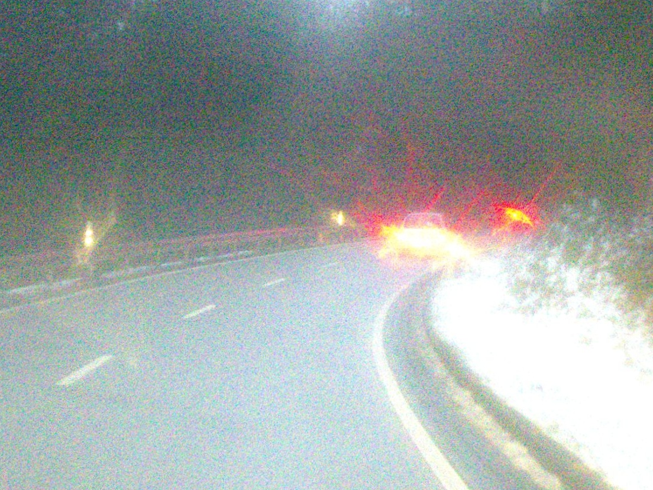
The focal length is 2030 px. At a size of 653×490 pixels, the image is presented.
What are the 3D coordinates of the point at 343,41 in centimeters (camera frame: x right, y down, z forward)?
(63, -752, 7543)

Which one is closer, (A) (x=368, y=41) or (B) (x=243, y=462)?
(B) (x=243, y=462)

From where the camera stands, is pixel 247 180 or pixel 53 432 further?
pixel 247 180

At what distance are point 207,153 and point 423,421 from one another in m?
54.1

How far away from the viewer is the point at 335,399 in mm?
16543

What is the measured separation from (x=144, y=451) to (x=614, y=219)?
17.0m

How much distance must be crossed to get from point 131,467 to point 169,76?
5767cm

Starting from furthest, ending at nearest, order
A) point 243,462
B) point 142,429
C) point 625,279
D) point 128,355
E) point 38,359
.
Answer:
point 625,279 > point 128,355 > point 38,359 > point 142,429 > point 243,462

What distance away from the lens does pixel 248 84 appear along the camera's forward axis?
7574cm

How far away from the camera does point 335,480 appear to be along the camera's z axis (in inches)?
460

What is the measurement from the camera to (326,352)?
2211 cm

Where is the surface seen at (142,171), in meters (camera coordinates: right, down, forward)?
(-6.37, -2.52, 70.20)

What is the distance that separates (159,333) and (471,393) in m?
8.10

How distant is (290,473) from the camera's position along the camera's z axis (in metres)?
11.8

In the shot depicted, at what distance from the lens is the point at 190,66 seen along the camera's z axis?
69.1m

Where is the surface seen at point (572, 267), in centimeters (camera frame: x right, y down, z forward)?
(359, 32, 2975)

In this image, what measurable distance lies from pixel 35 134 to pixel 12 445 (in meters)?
42.6

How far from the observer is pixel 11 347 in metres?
22.1

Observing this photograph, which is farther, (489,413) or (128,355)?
(128,355)

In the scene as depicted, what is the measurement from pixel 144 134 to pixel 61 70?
1698cm

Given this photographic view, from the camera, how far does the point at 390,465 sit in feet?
41.2

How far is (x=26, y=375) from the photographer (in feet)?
60.8

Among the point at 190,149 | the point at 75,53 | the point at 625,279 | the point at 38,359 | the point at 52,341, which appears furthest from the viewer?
the point at 190,149
